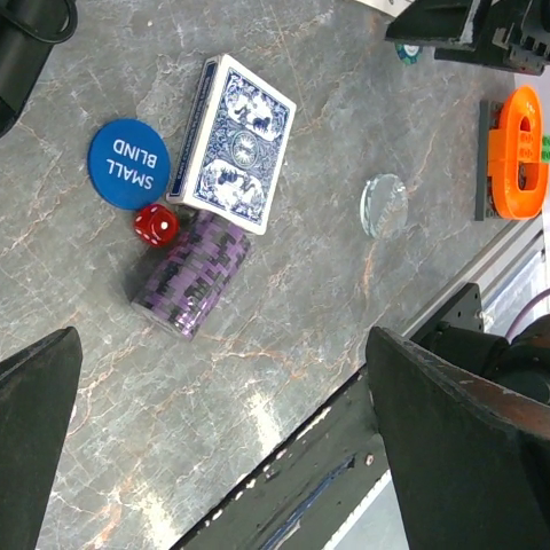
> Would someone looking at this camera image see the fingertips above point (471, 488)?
Yes.
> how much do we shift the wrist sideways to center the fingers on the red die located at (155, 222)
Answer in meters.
Best guess: 0.038m to the left.
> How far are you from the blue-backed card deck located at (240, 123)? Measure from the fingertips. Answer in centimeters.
It's 18.3cm.
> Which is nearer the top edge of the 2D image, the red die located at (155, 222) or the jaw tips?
The red die located at (155, 222) is nearer the top of the 2D image than the jaw tips.
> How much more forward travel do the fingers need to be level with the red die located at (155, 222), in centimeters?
11.5cm along the approach axis.
